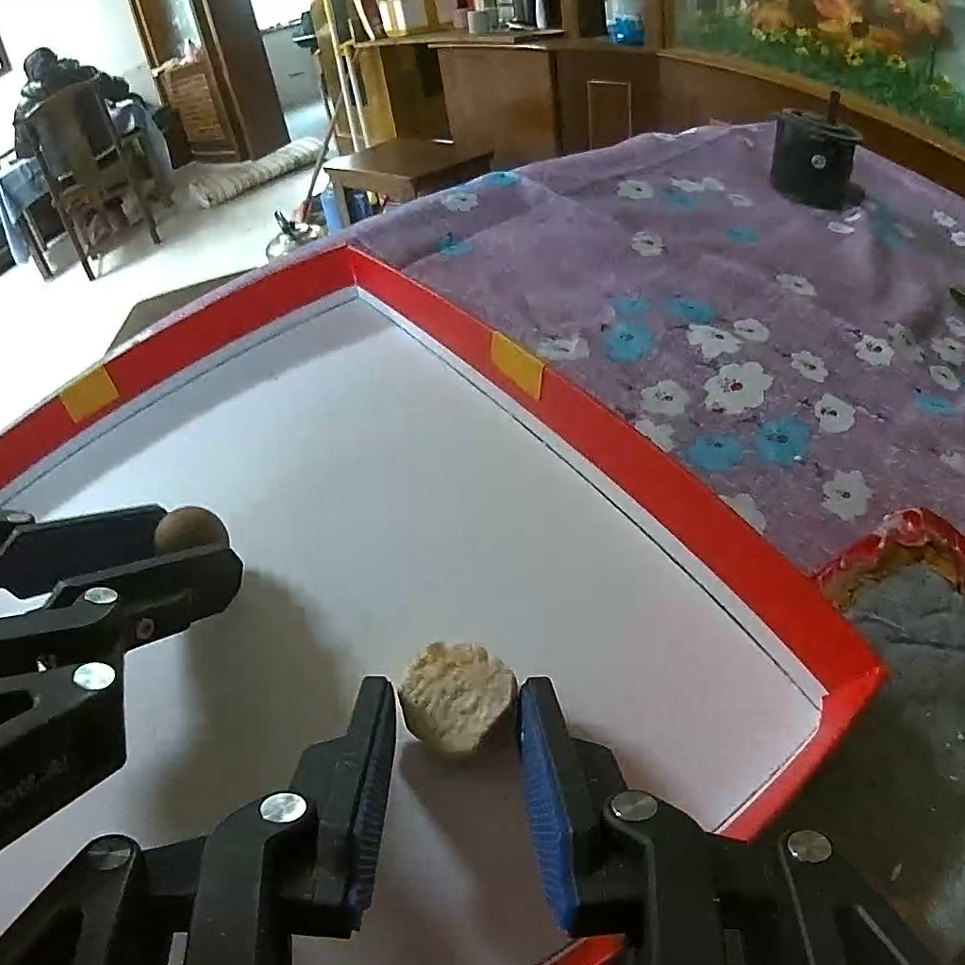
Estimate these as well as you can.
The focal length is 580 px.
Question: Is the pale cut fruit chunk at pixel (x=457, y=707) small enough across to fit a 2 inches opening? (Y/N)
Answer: Y

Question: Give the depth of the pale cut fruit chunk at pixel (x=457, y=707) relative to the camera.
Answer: about 4.5 inches

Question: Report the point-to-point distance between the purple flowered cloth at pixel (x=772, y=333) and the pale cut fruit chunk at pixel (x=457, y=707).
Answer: about 8.0 inches

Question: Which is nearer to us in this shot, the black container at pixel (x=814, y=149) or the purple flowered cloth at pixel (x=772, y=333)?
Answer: the purple flowered cloth

